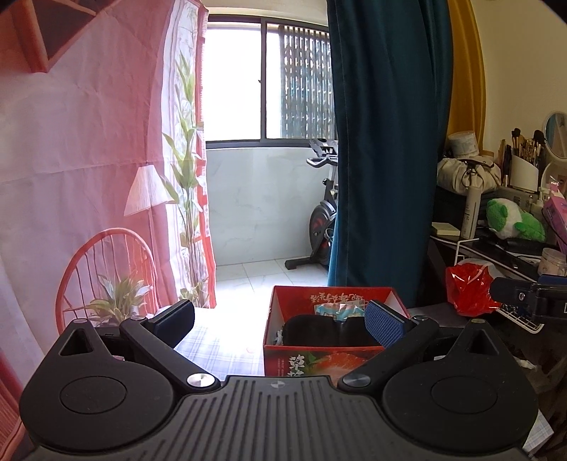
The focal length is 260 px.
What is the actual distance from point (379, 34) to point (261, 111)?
1.791 m

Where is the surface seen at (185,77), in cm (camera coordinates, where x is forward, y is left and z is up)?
(81.9, 35.5, 60.9)

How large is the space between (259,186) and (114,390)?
7.301 ft

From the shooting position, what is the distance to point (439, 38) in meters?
0.592

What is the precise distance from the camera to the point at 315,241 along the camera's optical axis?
2.172 metres

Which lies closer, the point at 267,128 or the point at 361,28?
the point at 361,28

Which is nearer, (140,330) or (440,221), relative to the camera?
(140,330)

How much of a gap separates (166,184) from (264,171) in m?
1.482

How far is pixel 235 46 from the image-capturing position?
1.894m

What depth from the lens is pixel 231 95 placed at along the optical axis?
2033 mm

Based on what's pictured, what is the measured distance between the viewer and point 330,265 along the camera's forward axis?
0.794 metres

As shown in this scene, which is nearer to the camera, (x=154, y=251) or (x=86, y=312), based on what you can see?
(x=86, y=312)

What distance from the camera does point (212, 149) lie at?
6.661ft

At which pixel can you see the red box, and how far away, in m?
(319, 361), 0.443 m

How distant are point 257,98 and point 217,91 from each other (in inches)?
14.32

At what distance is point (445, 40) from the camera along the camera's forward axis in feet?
1.940

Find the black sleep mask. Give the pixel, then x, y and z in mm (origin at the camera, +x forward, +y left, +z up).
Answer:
[320, 331], at (485, -80, -175)

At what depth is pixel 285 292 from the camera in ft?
2.149

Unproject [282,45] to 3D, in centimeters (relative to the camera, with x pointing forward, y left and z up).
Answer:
(203.5, -2.7, 184.3)
